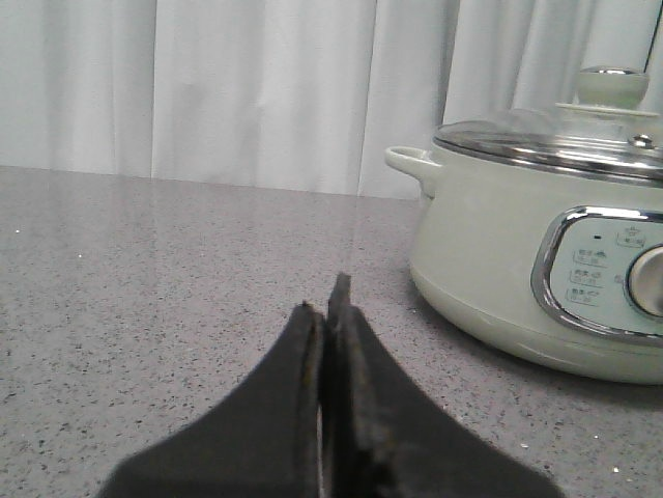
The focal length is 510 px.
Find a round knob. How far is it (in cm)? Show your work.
Pixel: (645, 275)
Endpoints: (645, 252), (645, 311)
Size in pixels = 311 - 252 = 59 px
True size ≈ 3.2 cm
Depth = focal length · true size / size in pixels = 510 · 3.2 / 59 = 27.7 cm
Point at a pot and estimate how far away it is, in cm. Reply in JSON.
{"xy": [537, 251], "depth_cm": 29.7}
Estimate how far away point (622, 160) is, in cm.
27.7
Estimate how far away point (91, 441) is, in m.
0.240
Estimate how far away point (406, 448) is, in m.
0.062
